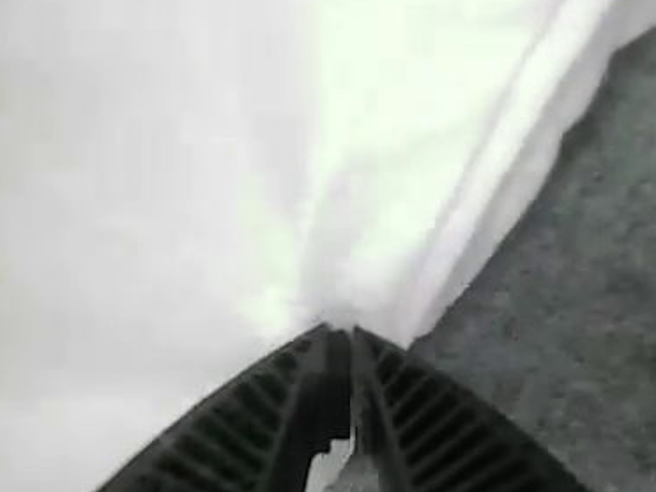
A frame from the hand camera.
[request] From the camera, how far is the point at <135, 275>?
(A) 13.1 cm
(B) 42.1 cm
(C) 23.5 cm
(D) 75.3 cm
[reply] (A) 13.1 cm
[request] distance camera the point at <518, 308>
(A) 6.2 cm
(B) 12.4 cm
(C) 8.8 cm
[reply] (B) 12.4 cm
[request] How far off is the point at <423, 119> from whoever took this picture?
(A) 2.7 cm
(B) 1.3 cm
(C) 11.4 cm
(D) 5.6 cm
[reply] (C) 11.4 cm
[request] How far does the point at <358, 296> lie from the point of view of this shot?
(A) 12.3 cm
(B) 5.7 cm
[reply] (A) 12.3 cm
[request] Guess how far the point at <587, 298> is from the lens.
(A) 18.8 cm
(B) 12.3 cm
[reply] (B) 12.3 cm
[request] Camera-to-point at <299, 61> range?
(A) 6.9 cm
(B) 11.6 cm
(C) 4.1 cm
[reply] (B) 11.6 cm
